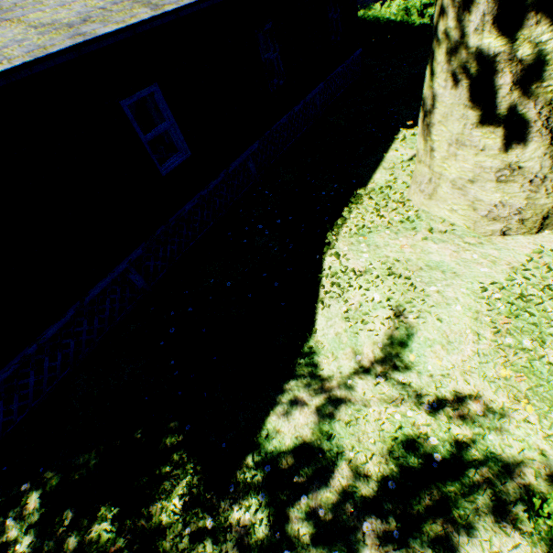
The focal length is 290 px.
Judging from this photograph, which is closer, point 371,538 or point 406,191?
point 371,538

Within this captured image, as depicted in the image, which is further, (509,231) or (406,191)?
(406,191)

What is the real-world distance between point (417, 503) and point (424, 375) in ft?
4.75

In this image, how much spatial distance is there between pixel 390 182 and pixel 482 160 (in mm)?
2272

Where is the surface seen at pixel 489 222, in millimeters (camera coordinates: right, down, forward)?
(3437, -878, 4739)

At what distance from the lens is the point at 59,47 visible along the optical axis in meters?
3.85

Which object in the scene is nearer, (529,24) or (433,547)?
(433,547)

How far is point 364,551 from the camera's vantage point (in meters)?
3.04

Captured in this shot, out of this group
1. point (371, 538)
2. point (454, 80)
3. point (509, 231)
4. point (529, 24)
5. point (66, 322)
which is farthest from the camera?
point (66, 322)

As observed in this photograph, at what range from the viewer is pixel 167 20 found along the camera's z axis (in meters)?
4.97

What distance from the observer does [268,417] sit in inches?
168

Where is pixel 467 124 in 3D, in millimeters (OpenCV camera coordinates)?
(2896, -2298, 4448)

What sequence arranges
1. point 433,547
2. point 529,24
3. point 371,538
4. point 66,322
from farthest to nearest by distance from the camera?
point 66,322
point 529,24
point 371,538
point 433,547

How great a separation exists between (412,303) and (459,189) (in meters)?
2.27

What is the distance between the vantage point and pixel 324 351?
4.74 m

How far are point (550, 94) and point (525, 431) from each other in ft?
13.9

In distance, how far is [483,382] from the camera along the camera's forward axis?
12.0 ft

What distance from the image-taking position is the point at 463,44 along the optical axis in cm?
401

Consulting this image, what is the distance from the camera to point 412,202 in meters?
5.92

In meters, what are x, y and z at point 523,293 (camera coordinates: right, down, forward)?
(3.27, 0.23, 3.89)

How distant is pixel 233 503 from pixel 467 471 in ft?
9.05

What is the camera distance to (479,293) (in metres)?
4.17

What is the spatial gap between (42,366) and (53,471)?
1922 millimetres
